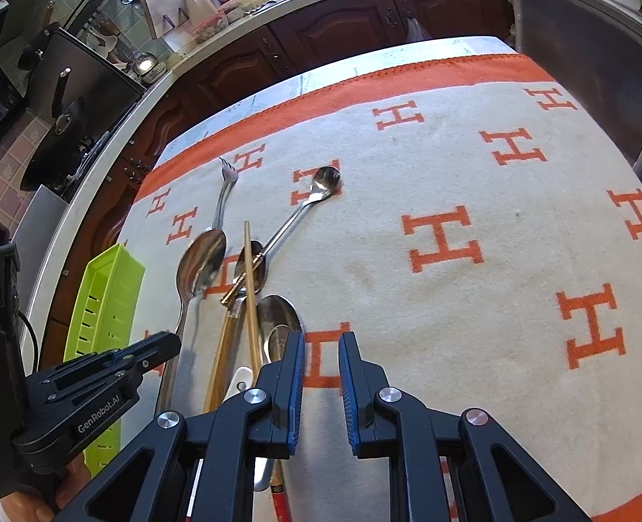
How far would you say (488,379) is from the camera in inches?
4.75

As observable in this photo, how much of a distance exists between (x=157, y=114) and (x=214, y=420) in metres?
0.872

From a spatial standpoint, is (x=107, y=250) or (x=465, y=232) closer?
(x=465, y=232)

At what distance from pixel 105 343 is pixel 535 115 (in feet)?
1.578

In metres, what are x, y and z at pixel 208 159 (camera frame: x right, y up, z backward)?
(-0.157, 0.143, -0.360)

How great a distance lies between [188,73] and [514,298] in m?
1.023

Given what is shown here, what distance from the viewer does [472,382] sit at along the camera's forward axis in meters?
0.124

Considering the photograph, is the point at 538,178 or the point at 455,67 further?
the point at 455,67

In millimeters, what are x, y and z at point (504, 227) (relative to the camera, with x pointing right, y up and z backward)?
(118, 22, -154)

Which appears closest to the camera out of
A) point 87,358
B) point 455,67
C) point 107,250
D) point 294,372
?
point 294,372

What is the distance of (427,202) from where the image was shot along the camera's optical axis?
18.7 centimetres

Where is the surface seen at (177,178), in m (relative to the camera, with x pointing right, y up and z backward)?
(-0.219, 0.128, -0.382)

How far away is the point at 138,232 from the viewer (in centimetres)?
36.2

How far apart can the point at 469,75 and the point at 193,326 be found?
389 mm

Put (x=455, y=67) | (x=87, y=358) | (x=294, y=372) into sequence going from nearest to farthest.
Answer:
(x=294, y=372)
(x=87, y=358)
(x=455, y=67)

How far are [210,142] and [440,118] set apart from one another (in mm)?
333

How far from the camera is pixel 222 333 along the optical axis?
20.0 cm

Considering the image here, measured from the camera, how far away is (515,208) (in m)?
0.156

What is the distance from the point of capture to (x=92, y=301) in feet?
0.994

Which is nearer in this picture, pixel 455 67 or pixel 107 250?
pixel 455 67

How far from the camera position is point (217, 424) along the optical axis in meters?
0.063

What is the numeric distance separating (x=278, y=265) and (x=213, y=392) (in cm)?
10.8

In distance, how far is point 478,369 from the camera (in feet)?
0.413
